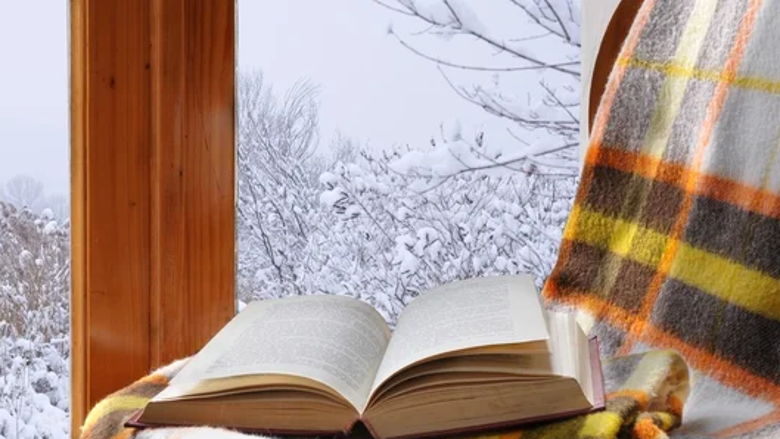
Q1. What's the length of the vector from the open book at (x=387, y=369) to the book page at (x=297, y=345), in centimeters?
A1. I'd say 6.6 centimeters.

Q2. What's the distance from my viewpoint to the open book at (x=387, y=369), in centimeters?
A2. Close to 94.7 centimeters.

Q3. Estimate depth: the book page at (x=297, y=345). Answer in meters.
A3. The camera is 0.981 meters from the book page at (x=297, y=345).

